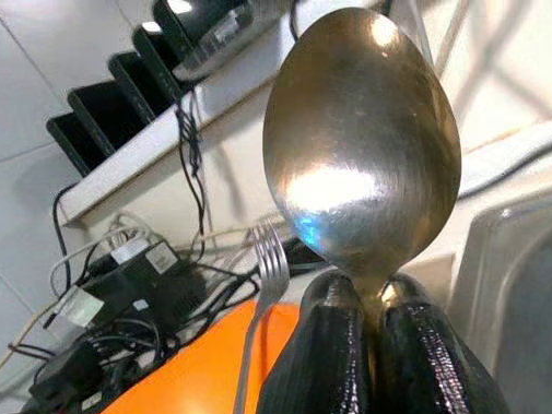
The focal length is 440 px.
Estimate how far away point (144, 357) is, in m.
0.518
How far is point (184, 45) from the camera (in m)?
0.528
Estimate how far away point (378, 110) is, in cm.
9.5
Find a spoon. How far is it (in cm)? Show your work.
Location: (362, 144)
Edges: (283, 66), (442, 227)
Span in the image = √((442 - 283)² + (227 - 66)²) = 226 px
Actual span ≈ 5.3 cm
Depth = focal length · actual span / span in the image = 440 · 5.3 / 226 = 10.3 cm
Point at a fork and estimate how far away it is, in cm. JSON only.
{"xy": [274, 272], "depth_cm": 29.3}
